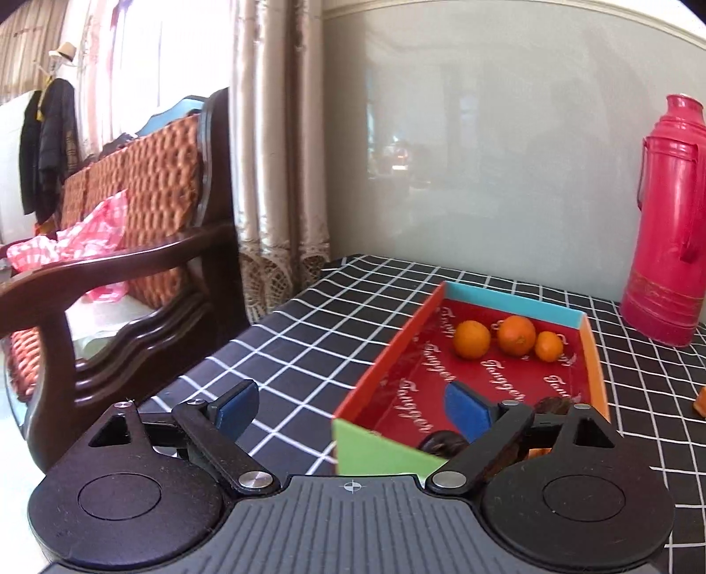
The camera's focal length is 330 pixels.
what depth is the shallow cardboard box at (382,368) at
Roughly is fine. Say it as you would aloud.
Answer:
Twenty-three centimetres
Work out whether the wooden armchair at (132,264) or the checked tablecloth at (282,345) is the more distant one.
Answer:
The wooden armchair
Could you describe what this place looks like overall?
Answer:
It's an indoor room with a table covered in a black and white grid pattern, holding an open tray of orange fruit and a tall pinkish-red flask. To the left is a dark wooden seat with a tufted brown back, near patterned curtains and a bright window. Dark clothes hang in the far background, and a black gripper reaches in from the bottom.
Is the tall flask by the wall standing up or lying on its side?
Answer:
Standing upright.
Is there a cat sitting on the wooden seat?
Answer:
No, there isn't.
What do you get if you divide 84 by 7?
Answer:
Dividing 84 by 7 gives 12.
